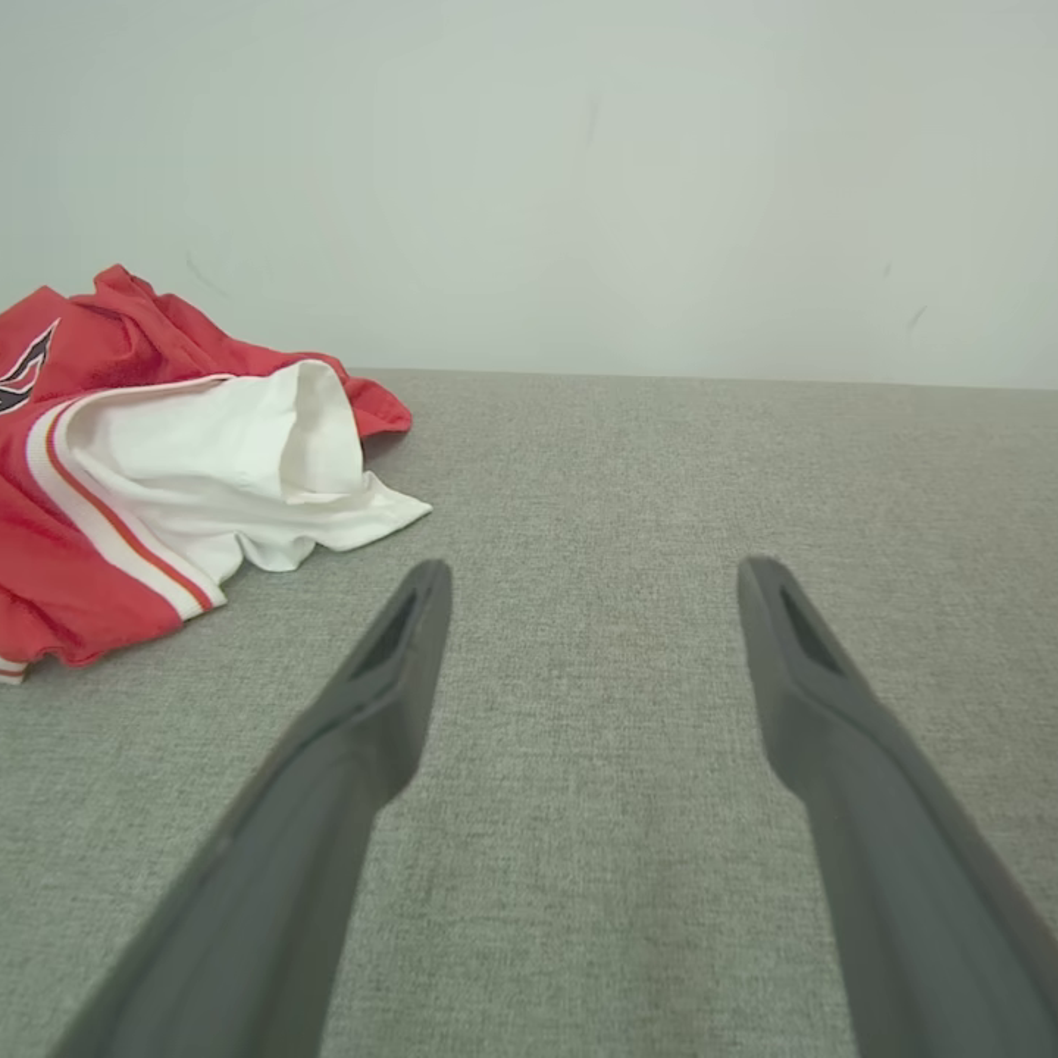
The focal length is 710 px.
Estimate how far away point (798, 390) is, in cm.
41.3
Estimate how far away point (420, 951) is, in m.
0.16
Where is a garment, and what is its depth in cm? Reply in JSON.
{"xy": [87, 450], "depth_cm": 23.6}
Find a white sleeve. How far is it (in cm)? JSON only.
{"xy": [224, 457], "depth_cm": 23.5}
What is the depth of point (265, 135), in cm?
51.5
